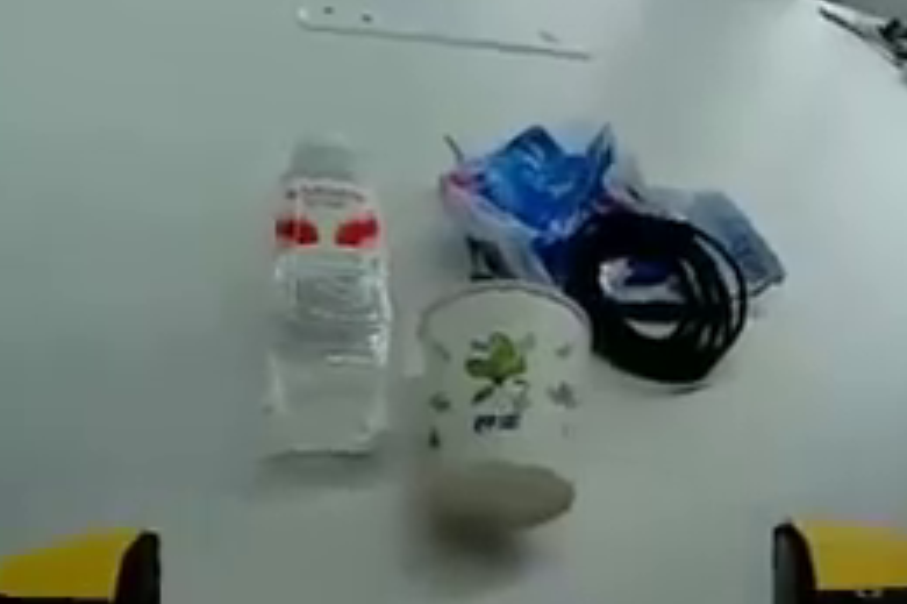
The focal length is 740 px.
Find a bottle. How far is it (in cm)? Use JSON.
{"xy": [329, 302], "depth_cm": 28.8}
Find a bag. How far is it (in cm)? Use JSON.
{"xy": [549, 179], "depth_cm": 43.2}
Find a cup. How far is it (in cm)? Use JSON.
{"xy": [504, 396], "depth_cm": 26.3}
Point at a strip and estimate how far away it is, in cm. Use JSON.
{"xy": [437, 26], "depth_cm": 67.9}
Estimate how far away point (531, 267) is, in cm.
36.5
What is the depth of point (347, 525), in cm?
25.8
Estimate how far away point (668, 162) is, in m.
0.593
